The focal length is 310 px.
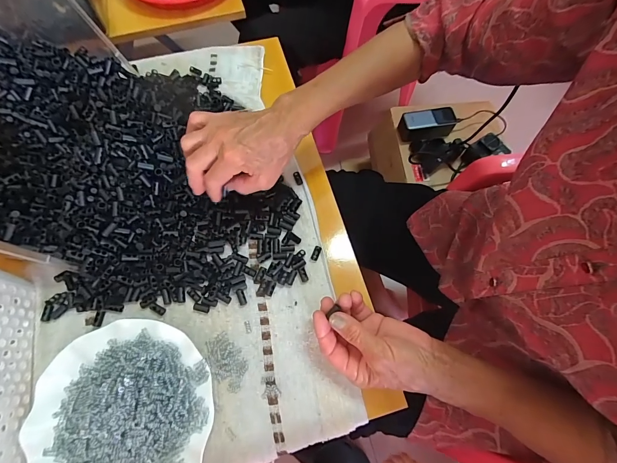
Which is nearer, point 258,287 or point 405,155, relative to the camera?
point 258,287

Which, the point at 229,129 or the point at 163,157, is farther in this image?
the point at 163,157

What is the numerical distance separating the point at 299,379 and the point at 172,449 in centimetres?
14.3

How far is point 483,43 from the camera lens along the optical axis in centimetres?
31.5

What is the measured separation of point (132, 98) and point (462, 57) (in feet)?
1.32

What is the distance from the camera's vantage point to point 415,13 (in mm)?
353

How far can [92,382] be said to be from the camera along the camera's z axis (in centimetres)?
32.4

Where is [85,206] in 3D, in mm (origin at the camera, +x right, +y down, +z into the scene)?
(-258, -30, 364)

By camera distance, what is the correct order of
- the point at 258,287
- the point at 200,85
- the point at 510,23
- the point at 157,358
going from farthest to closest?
the point at 200,85, the point at 258,287, the point at 157,358, the point at 510,23

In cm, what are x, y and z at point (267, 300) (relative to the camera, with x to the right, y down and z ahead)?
(-5.1, 8.6, 38.9)

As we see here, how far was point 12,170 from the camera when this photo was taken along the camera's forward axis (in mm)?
384

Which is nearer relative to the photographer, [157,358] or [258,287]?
[157,358]

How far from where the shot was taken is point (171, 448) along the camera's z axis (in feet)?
1.03

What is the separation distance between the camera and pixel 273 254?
0.40 m

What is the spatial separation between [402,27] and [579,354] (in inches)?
15.05

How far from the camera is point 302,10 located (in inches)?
26.25

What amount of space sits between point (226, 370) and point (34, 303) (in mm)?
243

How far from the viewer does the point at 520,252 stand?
0.32 m

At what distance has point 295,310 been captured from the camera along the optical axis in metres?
0.39

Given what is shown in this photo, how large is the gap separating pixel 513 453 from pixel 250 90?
62.2 centimetres

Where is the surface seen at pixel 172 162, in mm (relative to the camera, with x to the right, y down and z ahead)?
(-174, -88, 400)

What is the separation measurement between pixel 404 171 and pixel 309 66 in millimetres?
341

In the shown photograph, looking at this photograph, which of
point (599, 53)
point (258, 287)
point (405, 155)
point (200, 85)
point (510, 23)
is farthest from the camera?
point (405, 155)
